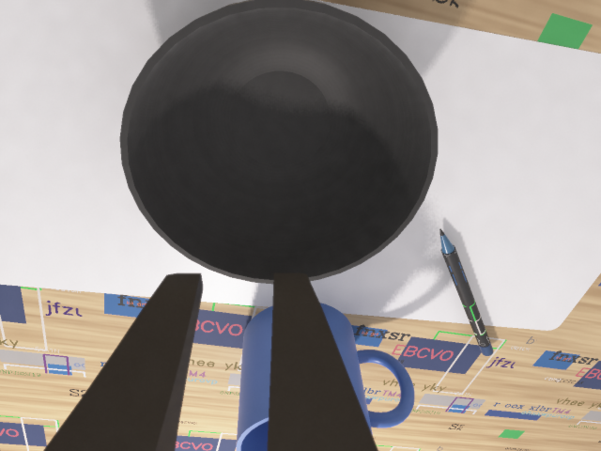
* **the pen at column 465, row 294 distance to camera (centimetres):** 32.5
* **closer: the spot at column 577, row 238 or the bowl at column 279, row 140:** bowl at column 279, row 140
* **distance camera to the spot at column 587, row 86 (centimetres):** 24.5
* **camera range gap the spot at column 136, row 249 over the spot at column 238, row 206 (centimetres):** 4.0
